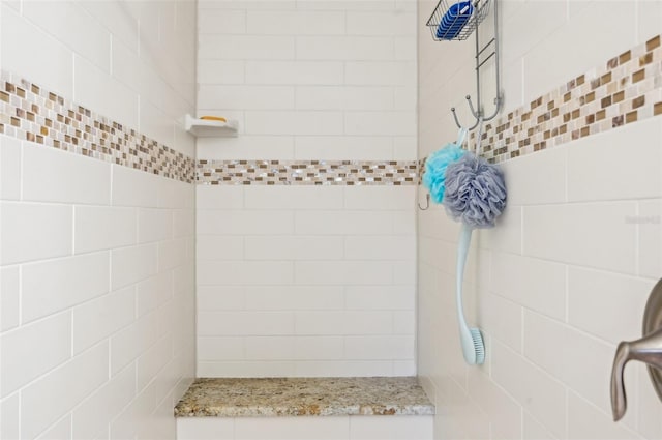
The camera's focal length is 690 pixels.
Range to the white soap dish shelf in m? Round it. Answer: 2.4
How much farther off is the speckled granite seat at pixel (305, 398) than the point at (641, 193) in m? Round it. Answer: 1.0
Give me the depth of the point at (661, 298). Report lengths in m. Round it. Answer: 1.2
Which of these is closer to the viewer: the point at (647, 65) or the point at (345, 59)? Answer: point at (647, 65)
Could you tell me how far apart the white soap dish shelf at pixel (211, 127) and the speckled granite seat at pixel (305, 398) really are in m? Round it. Answer: 1.0
